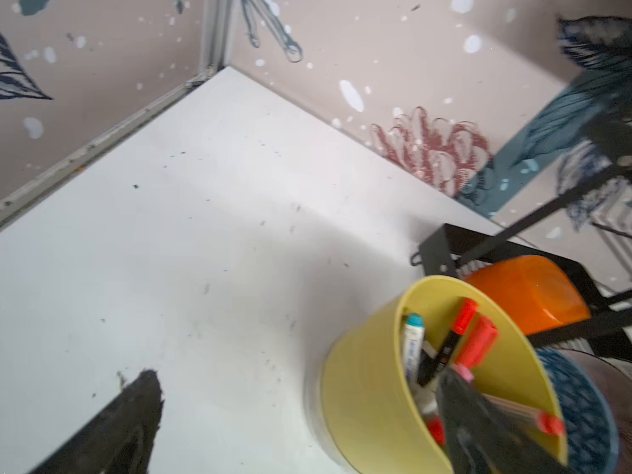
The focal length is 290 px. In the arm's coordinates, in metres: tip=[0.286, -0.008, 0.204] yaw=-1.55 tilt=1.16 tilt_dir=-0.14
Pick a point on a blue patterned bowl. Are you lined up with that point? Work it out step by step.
Blue patterned bowl: at (591, 428)
Spot straight below the gripper: (213, 429)
Gap right in the picture ≈ 0.304 m
Gap up in the picture ≈ -0.001 m
Picture right, in the arm's axes = (cos(yaw), sin(yaw)) = (cos(-1.55), sin(-1.55)) = (0.021, -1.000)
Picture up, in the arm's axes = (-sin(yaw), cos(yaw)) = (1.000, 0.021)
Move = gap right * picture right + gap up * picture up = 0.304 * (0.021, -1.000) + (-0.001) * (1.000, 0.021) = (0.005, -0.304) m
Goal = tip + move = (0.286, -0.008) + (0.005, -0.304) = (0.291, -0.312) m
Distance to move = sqrt(0.005^2 + (-0.304)^2) = 0.304 m
Lined up (within 0.02 m)? 0.304 >= 0.02, so no
